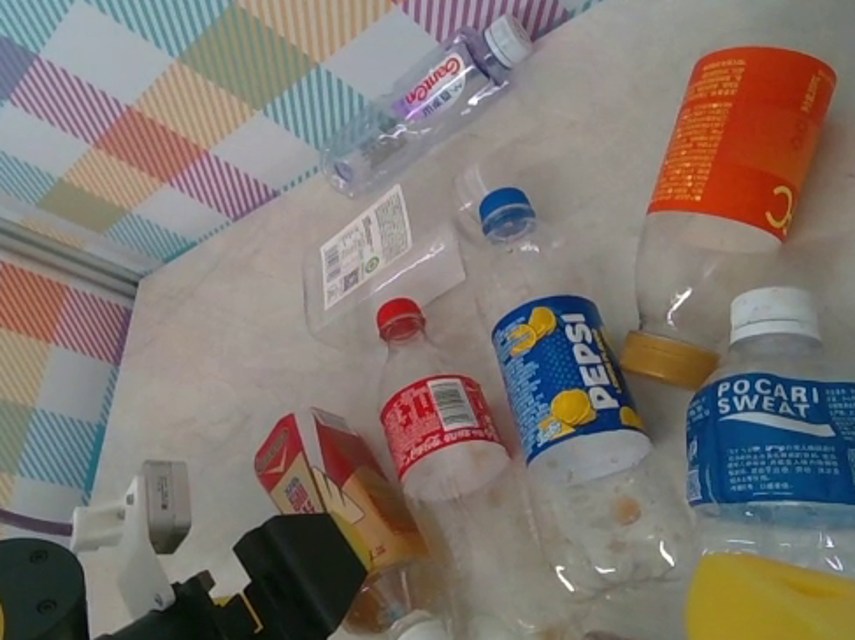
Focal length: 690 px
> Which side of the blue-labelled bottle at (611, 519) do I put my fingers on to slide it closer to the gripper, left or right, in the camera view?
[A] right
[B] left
[A]
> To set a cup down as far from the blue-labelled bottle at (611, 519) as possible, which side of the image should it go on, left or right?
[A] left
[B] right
[A]
